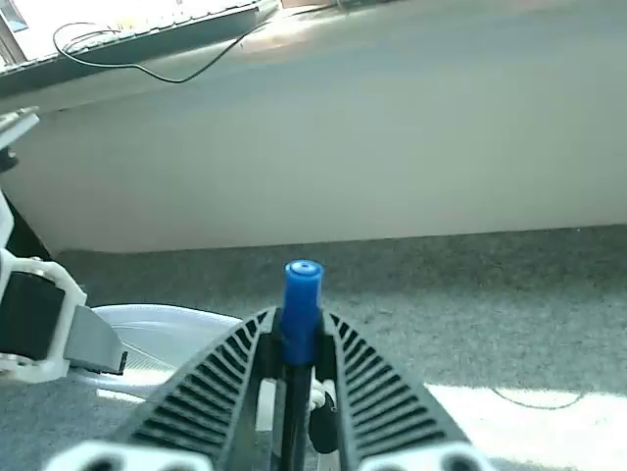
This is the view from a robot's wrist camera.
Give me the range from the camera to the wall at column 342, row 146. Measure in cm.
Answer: I'd estimate 50.3 cm.
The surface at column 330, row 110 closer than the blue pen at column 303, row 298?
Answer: no
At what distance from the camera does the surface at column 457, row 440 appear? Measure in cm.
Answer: Roughly 8.0 cm.
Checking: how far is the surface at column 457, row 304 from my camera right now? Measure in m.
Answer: 0.449 m.
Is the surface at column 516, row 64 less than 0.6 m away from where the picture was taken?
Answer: yes
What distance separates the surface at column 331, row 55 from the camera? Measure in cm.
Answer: The surface at column 331, row 55 sits about 44.0 cm away.
